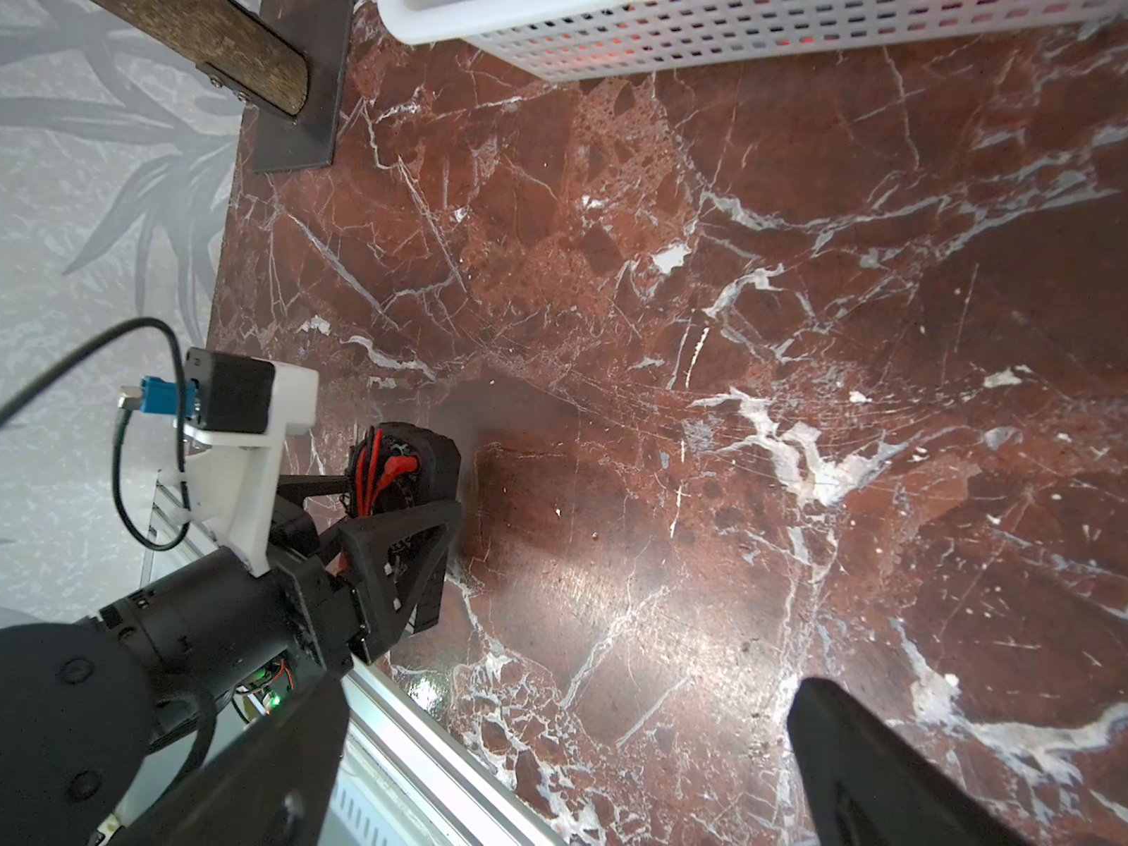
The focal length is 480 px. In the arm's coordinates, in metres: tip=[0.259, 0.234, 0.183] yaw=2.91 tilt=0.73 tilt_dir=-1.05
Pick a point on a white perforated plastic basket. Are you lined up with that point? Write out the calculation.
White perforated plastic basket: pixel (562, 39)
Spot straight below the gripper: (746, 547)
Error right in the picture ≈ -0.073 m
Error up in the picture ≈ 0.239 m
Picture right, in the arm's axes = (cos(yaw), sin(yaw)) = (cos(2.91), sin(2.91)) = (-0.973, 0.230)
Picture up, in the arm's axes = (-sin(yaw), cos(yaw)) = (-0.230, -0.973)
Move = error right · picture right + error up · picture up = -0.073 · (-0.973, 0.230) + 0.239 · (-0.230, -0.973) = (0.016, -0.249) m
New position = tip + move = (0.259, 0.234) + (0.016, -0.249) = (0.275, -0.015) m
Distance to move = √(0.016² + (-0.249)²) = 0.250 m
Lined up (within 0.02 m)? 0.250 ≥ 0.02, so no
